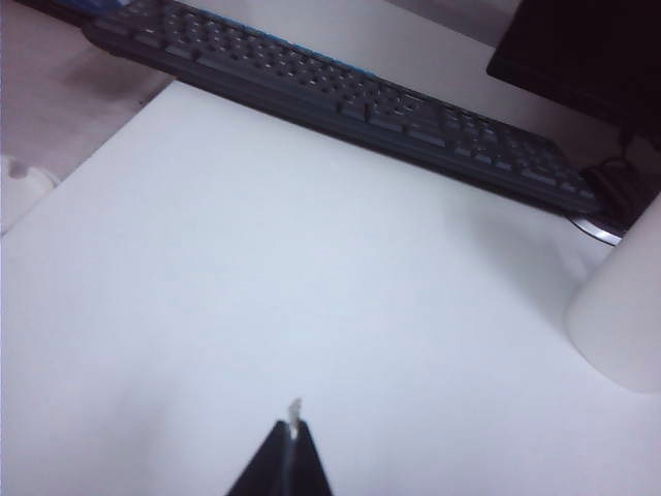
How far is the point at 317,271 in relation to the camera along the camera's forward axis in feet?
0.84

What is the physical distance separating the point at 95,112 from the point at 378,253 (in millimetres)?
270

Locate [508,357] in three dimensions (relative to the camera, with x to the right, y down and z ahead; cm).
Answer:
(9.2, 5.9, 25.7)

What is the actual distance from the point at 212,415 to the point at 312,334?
6.2 centimetres

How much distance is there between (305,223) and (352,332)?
3.26 inches

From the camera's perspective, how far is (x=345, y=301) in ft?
0.81

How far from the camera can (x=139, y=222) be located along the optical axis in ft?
0.77

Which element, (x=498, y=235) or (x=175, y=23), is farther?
(x=175, y=23)

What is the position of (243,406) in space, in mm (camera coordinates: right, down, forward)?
(-37, 60, 181)

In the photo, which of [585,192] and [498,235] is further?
[585,192]

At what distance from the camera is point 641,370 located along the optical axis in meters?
0.26

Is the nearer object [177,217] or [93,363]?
[93,363]

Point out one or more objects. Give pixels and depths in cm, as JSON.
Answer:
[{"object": "black keyboard", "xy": [341, 98], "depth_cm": 39.3}]

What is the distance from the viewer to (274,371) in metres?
0.20

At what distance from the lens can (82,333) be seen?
0.592 feet

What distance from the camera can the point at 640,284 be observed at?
25.2 cm

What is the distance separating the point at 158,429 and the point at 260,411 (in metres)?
0.04

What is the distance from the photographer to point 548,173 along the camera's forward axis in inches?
16.53
